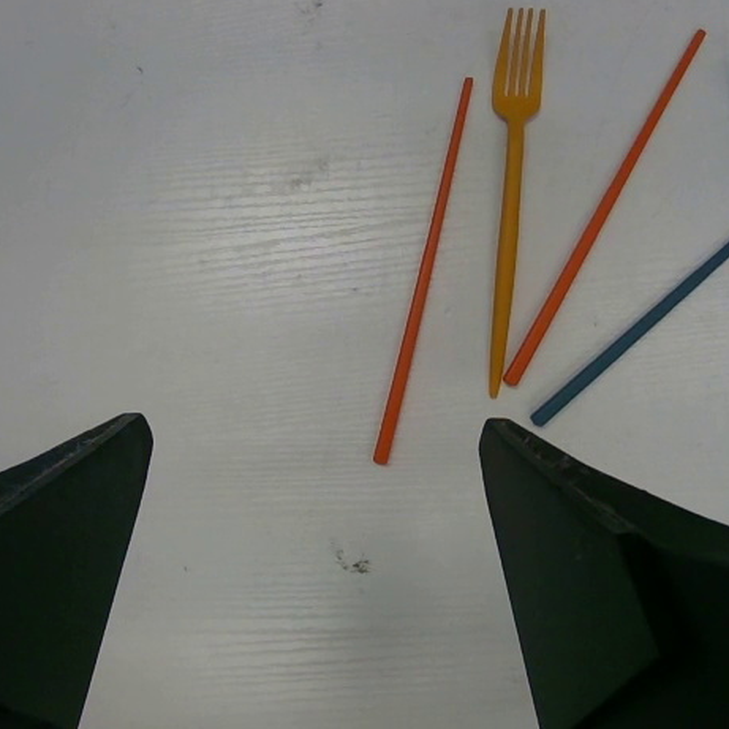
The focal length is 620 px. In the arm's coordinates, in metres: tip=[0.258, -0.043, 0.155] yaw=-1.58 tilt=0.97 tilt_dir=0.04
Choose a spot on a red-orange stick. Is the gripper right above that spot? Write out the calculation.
Red-orange stick: at (397, 389)
Spot straight below the gripper: (349, 422)
Gap right in the picture ≈ 0.023 m
Gap up in the picture ≈ 0.015 m
Picture right, in the arm's axes = (cos(yaw), sin(yaw)) = (cos(-1.58), sin(-1.58)) = (-0.009, -1.000)
Picture up, in the arm's axes = (-sin(yaw), cos(yaw)) = (1.000, -0.009)
Move = gap right · picture right + gap up · picture up = 0.023 · (-0.009, -1.000) + 0.015 · (1.000, -0.009) = (0.015, -0.023) m
Goal = tip + move = (0.258, -0.043) + (0.015, -0.023) = (0.273, -0.066) m
Length of the move = √(0.015² + (-0.023)²) = 0.027 m
Lined up (within 0.02 m)? 0.027 ≥ 0.02, so no
